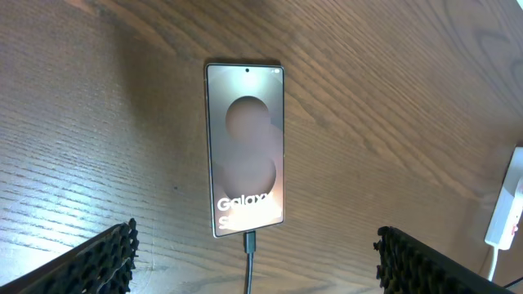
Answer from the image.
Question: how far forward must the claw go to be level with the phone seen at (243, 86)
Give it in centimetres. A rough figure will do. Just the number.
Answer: 17

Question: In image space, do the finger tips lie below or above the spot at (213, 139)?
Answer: below

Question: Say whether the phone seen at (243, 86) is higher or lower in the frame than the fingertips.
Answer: higher

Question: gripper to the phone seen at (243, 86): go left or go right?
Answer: left

